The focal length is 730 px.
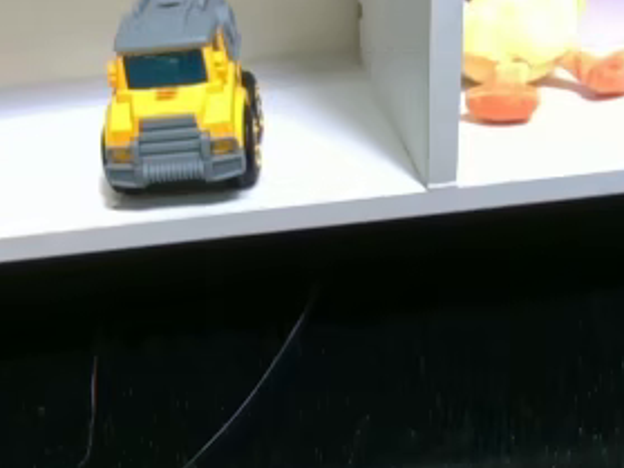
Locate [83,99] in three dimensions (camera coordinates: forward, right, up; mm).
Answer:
(432, -136, 79)

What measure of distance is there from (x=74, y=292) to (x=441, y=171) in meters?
0.233

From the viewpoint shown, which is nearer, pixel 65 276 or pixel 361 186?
pixel 361 186

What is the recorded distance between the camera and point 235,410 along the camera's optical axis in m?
0.327

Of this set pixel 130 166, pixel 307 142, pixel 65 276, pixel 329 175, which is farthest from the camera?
pixel 65 276

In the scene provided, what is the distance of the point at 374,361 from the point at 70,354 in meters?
0.157

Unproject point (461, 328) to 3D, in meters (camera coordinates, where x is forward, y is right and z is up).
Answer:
(0.379, 0.078, -0.050)

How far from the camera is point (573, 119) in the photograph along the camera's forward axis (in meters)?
0.355

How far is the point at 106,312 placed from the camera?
402mm

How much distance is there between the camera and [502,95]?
350 mm

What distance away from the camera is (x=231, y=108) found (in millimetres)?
292

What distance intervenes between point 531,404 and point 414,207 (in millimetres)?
106

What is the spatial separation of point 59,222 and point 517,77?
225 millimetres

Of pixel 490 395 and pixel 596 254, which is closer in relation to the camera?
pixel 490 395

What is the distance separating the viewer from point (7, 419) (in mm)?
327

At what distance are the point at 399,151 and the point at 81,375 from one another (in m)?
0.190

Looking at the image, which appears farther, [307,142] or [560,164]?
[307,142]

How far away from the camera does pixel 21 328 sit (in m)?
0.391

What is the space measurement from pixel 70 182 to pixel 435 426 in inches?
7.79

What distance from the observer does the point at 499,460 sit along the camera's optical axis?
0.297 m

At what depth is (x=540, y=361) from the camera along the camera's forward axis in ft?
1.158

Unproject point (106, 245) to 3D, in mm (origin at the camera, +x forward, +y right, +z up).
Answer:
(301, -86, -5)

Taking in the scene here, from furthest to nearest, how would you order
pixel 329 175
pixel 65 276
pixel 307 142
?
pixel 65 276, pixel 307 142, pixel 329 175
